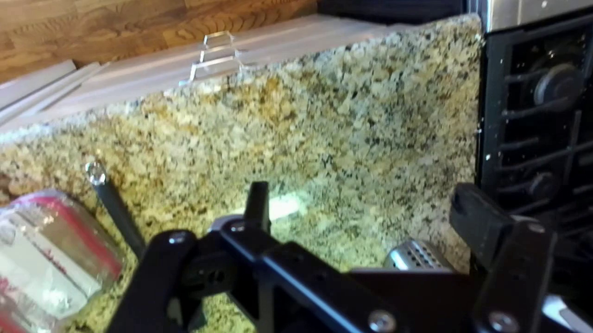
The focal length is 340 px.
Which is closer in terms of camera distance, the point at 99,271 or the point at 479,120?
the point at 99,271

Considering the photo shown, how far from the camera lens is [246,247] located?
104mm

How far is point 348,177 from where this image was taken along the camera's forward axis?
556mm

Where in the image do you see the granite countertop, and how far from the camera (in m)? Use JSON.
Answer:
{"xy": [347, 129], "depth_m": 0.517}

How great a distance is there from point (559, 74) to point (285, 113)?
45.3cm

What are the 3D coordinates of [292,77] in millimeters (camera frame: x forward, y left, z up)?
(464, 8, 123)

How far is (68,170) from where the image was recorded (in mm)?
455

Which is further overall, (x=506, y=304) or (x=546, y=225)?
(x=546, y=225)

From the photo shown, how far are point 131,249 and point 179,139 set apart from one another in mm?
200

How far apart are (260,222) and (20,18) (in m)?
1.506

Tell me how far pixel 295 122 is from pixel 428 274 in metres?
0.410

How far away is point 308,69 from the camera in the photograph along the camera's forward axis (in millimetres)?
464

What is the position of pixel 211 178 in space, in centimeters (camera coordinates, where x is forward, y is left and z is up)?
(50.3, 13.0, -1.6)

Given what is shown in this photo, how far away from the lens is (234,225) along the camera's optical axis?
0.114 m

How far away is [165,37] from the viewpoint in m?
1.284

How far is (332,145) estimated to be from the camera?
523 mm

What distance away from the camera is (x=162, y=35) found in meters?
1.280

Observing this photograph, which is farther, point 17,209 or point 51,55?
point 51,55
